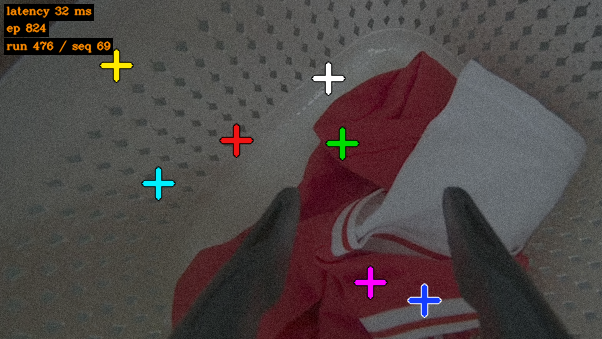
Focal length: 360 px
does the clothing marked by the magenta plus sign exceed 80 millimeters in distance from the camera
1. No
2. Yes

2. Yes

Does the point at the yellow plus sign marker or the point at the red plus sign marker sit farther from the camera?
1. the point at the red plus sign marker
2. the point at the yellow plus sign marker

1. the point at the red plus sign marker

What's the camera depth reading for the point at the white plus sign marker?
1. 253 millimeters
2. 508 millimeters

1. 253 millimeters

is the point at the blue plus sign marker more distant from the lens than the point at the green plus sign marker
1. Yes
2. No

2. No

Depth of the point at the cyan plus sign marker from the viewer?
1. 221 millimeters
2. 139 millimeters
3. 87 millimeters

1. 221 millimeters

